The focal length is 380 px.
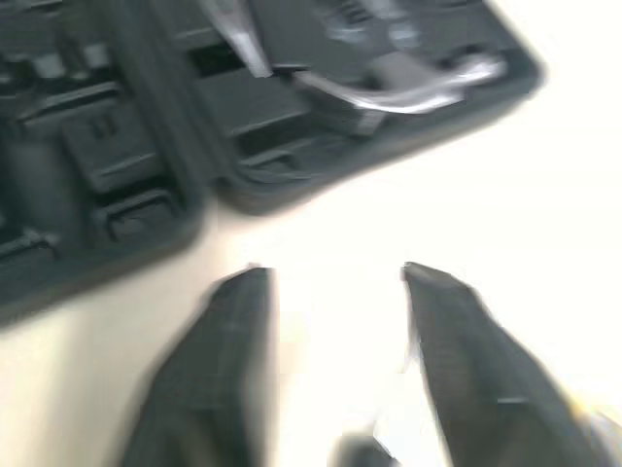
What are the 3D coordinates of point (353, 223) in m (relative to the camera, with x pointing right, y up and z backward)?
(0.019, 0.005, -0.175)

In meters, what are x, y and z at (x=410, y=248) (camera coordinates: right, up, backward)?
(0.046, -0.007, -0.176)

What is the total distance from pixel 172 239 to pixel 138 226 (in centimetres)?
1.9

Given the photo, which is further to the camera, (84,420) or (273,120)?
(273,120)

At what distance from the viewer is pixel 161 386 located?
0.190ft

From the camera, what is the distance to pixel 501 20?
0.22 m

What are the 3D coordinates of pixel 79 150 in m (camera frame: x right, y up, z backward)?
(-0.090, 0.033, -0.146)

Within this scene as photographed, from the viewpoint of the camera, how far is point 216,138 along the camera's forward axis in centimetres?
15.4

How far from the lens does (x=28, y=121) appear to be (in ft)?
0.50

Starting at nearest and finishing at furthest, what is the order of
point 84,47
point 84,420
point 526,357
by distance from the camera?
point 526,357
point 84,420
point 84,47

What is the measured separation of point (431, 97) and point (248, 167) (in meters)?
0.10

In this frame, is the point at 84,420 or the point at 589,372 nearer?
the point at 84,420

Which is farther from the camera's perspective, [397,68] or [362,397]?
[397,68]

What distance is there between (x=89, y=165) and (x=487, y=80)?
198 mm

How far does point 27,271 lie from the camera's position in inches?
5.10

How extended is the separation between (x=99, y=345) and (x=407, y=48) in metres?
0.20

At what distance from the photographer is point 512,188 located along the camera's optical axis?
0.663ft

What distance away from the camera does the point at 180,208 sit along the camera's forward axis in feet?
0.49

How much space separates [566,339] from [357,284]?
0.341 ft

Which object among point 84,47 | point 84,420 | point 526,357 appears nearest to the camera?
point 526,357

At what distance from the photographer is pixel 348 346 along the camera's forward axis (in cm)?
15.3

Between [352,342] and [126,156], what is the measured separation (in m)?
0.12

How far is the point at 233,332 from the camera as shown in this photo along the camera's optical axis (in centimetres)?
6.6
